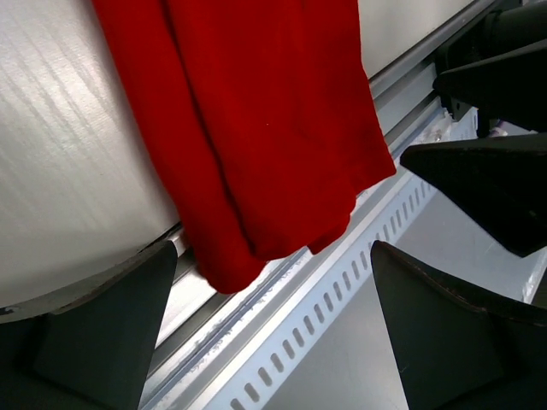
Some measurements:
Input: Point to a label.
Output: I'd need a view that shows the label, and this one doesn't.
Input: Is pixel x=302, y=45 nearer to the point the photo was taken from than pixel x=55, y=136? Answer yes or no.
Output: no
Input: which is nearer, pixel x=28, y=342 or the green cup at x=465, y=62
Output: The camera can't see the green cup from here.
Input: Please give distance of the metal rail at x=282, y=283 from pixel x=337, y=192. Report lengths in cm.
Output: Straight line: 6.2 centimetres.
